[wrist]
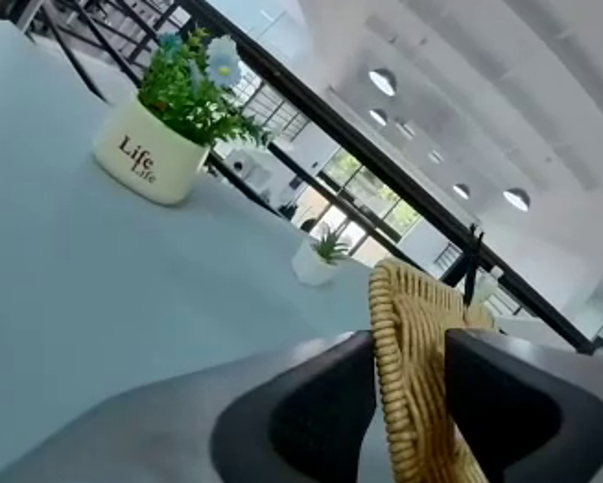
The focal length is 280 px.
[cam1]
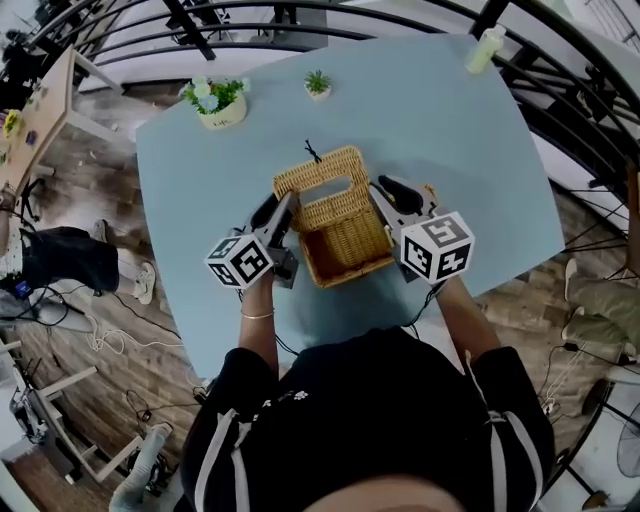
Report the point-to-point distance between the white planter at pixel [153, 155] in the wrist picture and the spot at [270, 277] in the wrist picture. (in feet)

0.6 feet

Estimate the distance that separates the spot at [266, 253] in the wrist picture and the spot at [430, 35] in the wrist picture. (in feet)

16.5 feet

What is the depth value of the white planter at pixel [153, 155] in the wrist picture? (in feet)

0.9 feet

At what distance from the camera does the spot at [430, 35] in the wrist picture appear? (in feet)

11.5 feet

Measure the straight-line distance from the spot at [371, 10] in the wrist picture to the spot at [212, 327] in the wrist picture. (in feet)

19.0 feet

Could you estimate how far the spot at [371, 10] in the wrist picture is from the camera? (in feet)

13.1 feet

